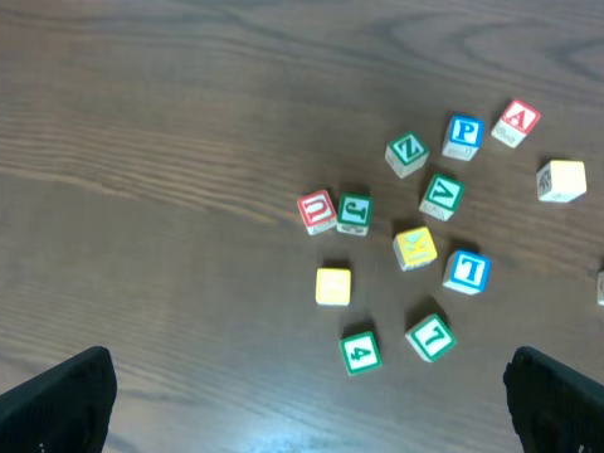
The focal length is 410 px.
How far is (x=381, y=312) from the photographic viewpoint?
1.277 ft

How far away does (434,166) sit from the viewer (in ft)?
1.386

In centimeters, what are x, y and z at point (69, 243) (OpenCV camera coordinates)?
(-25.0, 1.8, 44.0)

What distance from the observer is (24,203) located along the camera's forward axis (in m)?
0.459

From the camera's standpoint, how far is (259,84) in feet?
1.540

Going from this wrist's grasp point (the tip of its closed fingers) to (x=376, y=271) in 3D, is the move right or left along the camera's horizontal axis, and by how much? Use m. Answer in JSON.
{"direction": "right", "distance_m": 0.073}

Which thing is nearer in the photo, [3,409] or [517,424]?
[3,409]

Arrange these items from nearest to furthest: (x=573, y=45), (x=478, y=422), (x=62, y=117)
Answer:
(x=478, y=422) → (x=573, y=45) → (x=62, y=117)

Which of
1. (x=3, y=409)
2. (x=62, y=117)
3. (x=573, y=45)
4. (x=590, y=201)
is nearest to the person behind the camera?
(x=3, y=409)

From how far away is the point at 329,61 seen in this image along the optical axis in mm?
469

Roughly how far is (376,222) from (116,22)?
1.360 feet

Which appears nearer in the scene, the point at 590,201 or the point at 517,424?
the point at 517,424

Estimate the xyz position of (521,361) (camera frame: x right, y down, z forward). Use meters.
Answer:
(0.049, 0.030, 0.090)

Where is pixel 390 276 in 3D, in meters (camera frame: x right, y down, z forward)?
(0.086, 0.048, 0.397)

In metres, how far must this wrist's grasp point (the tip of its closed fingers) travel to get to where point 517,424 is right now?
0.050

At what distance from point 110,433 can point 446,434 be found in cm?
30.9

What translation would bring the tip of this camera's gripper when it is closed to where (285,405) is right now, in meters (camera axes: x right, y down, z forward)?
(-0.016, 0.131, 0.280)

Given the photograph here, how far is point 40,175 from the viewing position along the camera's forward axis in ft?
1.530

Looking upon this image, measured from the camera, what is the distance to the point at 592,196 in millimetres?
398

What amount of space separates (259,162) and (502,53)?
29.6cm

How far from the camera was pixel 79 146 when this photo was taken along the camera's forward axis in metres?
0.471

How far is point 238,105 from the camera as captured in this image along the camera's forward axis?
1.526 feet

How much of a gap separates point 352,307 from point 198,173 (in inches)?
8.60

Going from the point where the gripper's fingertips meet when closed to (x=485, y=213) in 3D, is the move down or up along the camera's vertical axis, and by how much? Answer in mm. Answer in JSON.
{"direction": "up", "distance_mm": 47}

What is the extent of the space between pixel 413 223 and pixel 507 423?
7.75 inches

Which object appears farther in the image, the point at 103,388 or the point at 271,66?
the point at 271,66

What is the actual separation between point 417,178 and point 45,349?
416 mm
